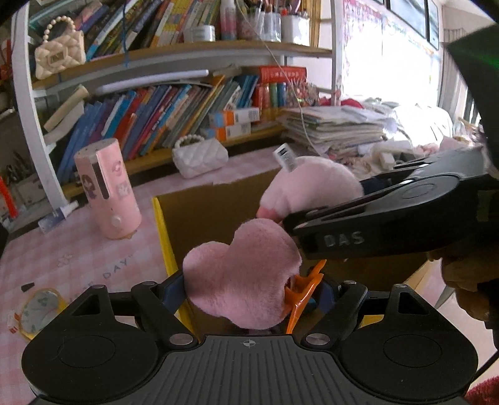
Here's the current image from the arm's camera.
Depth of the pale plush from the viewer in inches? A rough figure will do. Leave out the unit.
=> 6
In terms of distance to the camera, which is greater: the pink checked tablecloth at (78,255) or the white quilted purse?
=> white quilted purse
How far is the white quilted purse at (200,156) to the bookshelf at (175,109) in inches? A rough figure will do. Leave out the unit.
=> 7
I need to know which of the bookshelf and the open cardboard box is farther from the camera.
=> bookshelf
What's the minimum gripper opening that fits around the white quilted purse in inches? A rough figure will do. Leave out the unit.
=> 5
Need the farther of the darker pink plush toy and the pink cylinder from the camera.
=> pink cylinder
